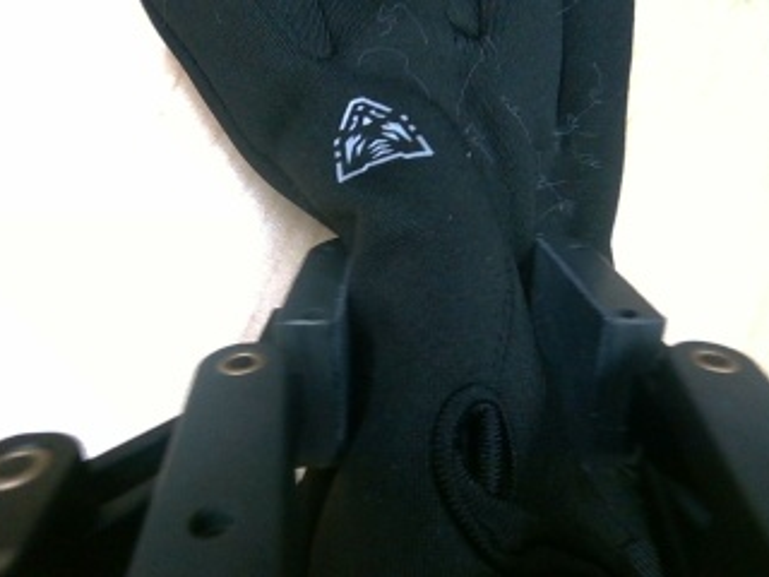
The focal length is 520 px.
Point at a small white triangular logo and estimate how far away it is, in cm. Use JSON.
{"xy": [380, 138], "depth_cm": 9.3}
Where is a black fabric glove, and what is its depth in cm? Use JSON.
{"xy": [383, 102], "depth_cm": 9.5}
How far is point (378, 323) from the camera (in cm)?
8.4
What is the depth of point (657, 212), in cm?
12.8
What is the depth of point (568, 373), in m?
0.086
